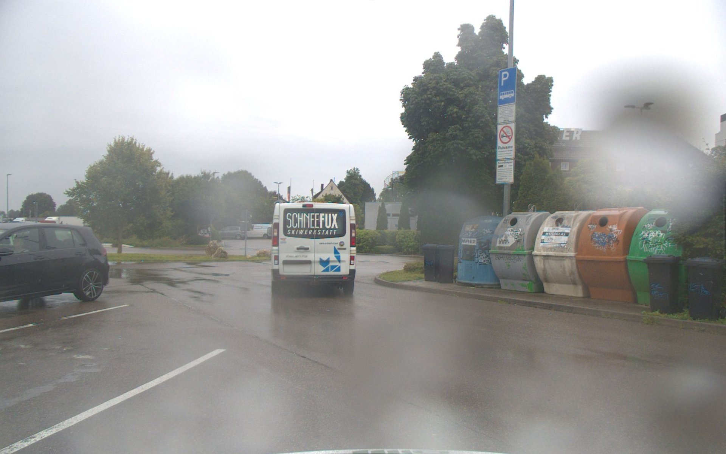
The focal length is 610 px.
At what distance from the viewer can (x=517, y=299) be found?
12.1m

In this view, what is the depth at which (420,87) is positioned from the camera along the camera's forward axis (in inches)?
728

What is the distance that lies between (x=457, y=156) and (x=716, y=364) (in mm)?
11191

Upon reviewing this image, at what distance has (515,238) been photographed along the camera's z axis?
13.2 m

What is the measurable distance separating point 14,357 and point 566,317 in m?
8.11

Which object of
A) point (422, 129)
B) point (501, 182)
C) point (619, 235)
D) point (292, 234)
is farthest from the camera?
point (422, 129)

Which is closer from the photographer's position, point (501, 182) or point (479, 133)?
point (501, 182)

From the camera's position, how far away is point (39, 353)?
7280 mm

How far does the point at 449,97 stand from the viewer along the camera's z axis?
18069mm

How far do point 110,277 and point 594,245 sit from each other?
31.6ft

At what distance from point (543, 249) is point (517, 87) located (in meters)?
7.39

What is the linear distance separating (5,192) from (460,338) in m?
48.1

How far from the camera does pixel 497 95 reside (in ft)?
60.3

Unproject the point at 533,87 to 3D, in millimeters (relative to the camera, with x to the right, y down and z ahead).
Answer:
(5116, -4021, 19014)

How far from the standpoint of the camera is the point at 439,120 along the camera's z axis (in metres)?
18.3

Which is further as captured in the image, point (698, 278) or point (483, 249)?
point (483, 249)

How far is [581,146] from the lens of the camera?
216 ft

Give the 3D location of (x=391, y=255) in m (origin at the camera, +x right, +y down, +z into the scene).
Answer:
(1.66, 2.25, 45.31)

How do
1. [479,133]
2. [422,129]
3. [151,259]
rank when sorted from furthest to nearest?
1. [151,259]
2. [422,129]
3. [479,133]

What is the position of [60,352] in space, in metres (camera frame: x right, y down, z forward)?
(-3.70, 1.47, 7.33)

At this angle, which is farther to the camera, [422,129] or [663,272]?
[422,129]

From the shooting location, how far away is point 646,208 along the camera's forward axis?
1336 cm

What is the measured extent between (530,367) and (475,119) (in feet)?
24.7
